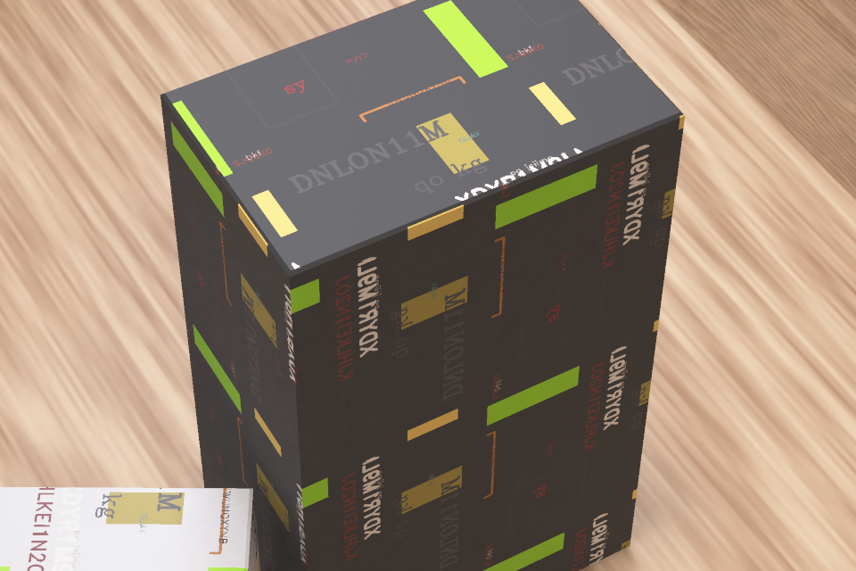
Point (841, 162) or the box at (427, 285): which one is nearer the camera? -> the box at (427, 285)
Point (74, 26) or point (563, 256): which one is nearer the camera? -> point (563, 256)
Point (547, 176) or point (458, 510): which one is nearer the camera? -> point (547, 176)
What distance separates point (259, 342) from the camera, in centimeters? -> 49.9 cm
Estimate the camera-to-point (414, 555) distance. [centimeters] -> 55.8 cm
